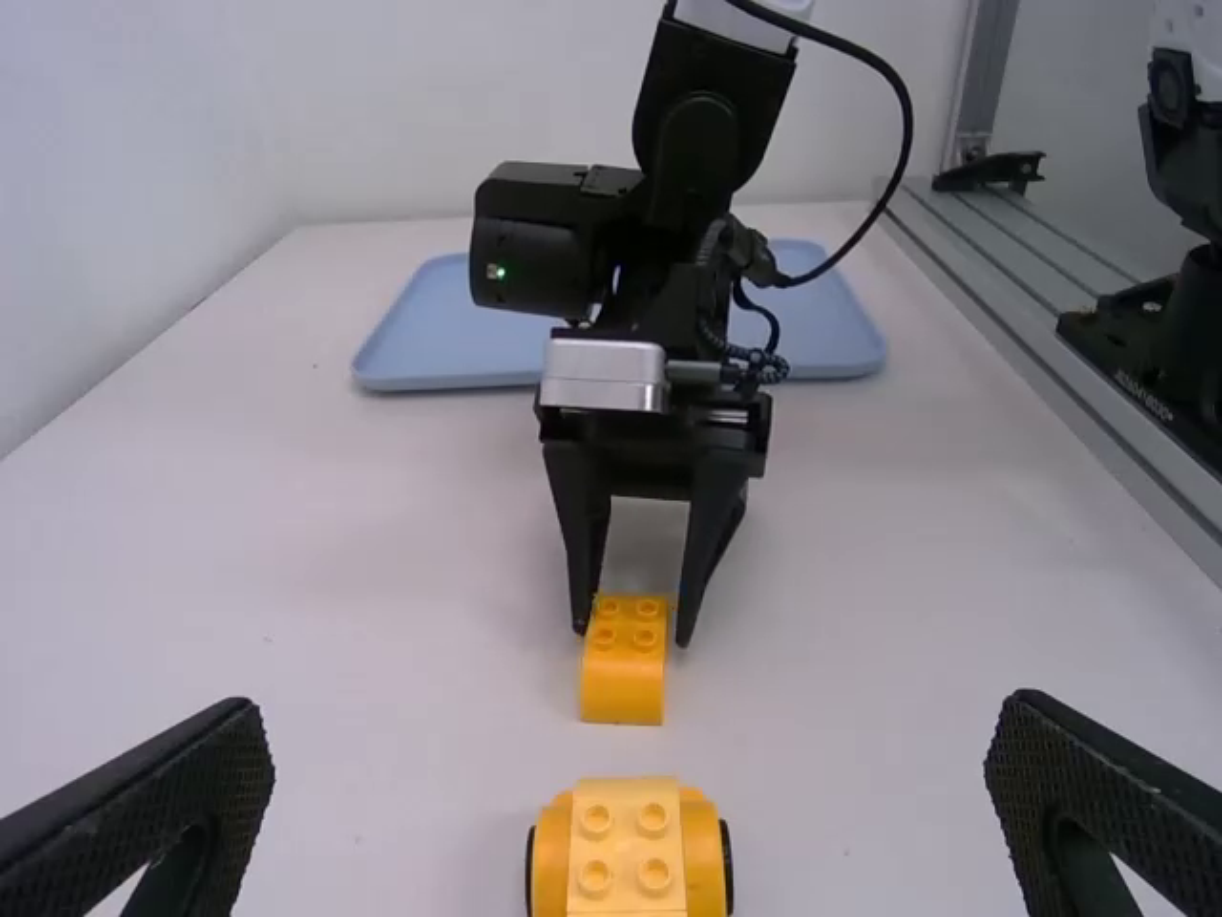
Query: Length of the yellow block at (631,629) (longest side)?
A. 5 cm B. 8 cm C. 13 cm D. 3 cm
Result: A.
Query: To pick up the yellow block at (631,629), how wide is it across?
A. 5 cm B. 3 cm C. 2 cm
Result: B.
